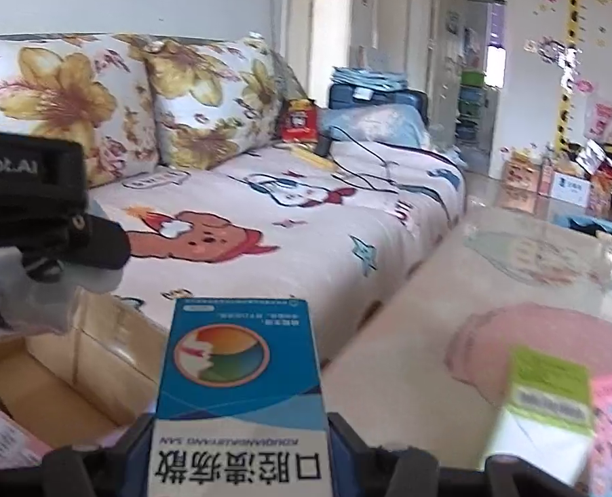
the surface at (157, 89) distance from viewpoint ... 1142mm
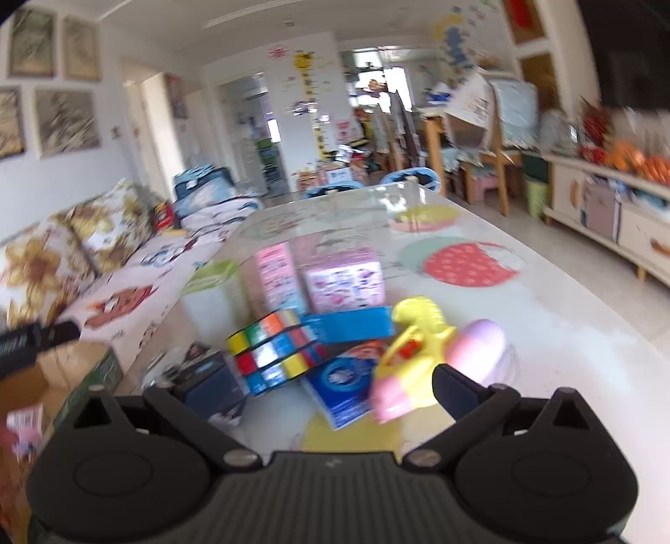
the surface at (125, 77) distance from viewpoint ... 1670mm
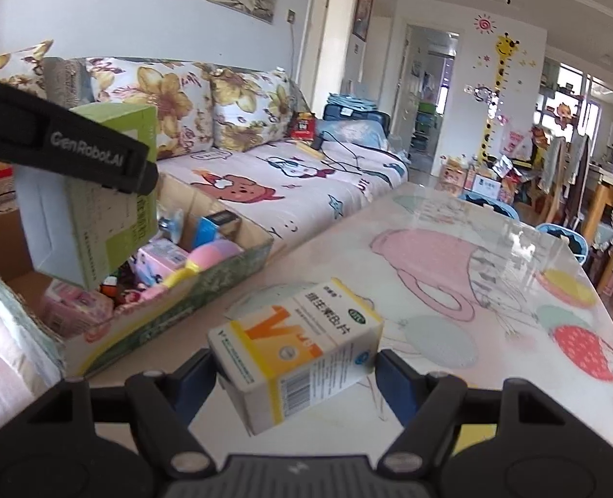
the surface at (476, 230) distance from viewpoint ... 731mm
